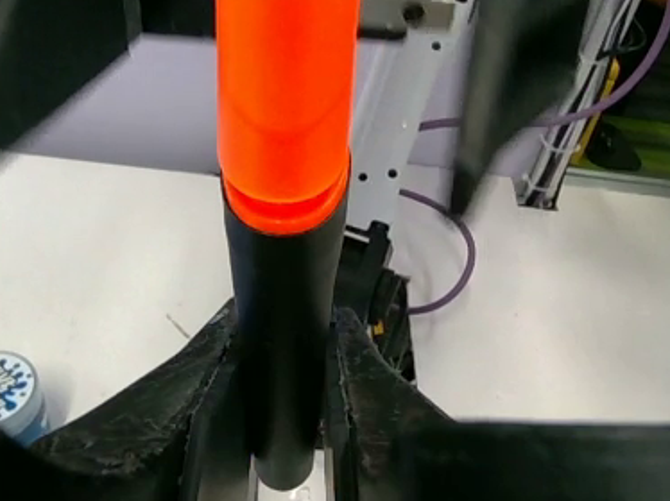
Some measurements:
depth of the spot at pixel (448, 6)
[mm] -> 186 millimeters.
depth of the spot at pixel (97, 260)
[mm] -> 659 millimeters.
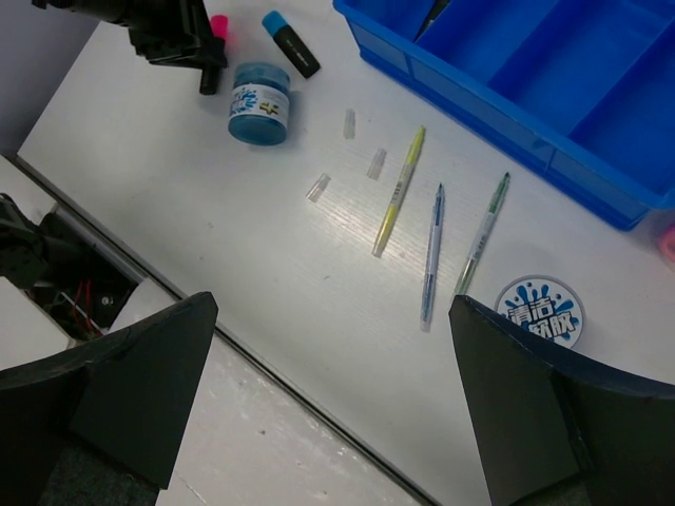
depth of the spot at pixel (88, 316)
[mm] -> 511 millimeters.
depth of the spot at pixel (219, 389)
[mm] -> 440 millimeters.
